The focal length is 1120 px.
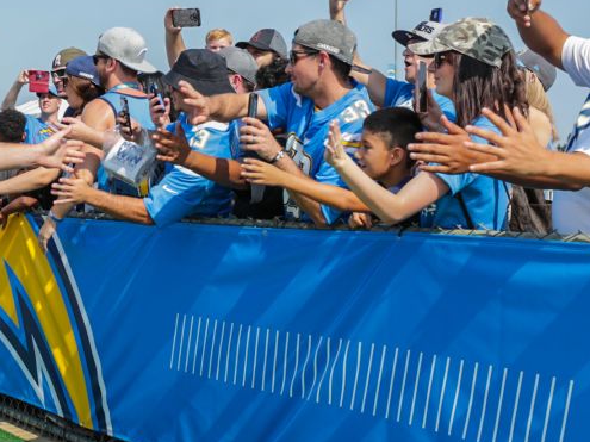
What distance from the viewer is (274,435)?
485 centimetres

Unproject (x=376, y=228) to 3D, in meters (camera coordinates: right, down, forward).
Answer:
(0.31, 0.03, 4.43)

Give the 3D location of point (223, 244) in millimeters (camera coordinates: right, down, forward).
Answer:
(-331, 110, 5186)

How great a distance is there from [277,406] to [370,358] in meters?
0.65

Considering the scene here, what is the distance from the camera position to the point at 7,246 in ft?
22.7

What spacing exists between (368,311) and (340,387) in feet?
1.20

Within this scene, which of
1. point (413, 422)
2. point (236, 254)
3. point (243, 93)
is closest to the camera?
point (413, 422)

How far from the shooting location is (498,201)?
180 inches

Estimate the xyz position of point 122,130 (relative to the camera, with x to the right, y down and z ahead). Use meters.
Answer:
(-0.85, -0.45, 5.46)

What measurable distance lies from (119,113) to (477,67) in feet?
7.13

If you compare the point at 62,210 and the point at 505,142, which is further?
the point at 62,210

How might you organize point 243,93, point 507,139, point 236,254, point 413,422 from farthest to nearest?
point 243,93, point 236,254, point 413,422, point 507,139

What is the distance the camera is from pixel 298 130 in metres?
5.42

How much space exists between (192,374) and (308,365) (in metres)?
0.87

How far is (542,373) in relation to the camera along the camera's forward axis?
3723 millimetres

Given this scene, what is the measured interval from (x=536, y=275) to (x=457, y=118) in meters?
0.86

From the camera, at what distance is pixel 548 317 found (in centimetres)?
372

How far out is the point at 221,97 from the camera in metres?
5.43

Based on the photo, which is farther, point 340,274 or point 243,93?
point 243,93

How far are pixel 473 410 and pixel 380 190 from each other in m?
0.84

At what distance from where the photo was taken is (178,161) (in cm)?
494

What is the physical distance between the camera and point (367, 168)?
457 centimetres

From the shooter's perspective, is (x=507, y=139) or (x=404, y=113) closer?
(x=507, y=139)
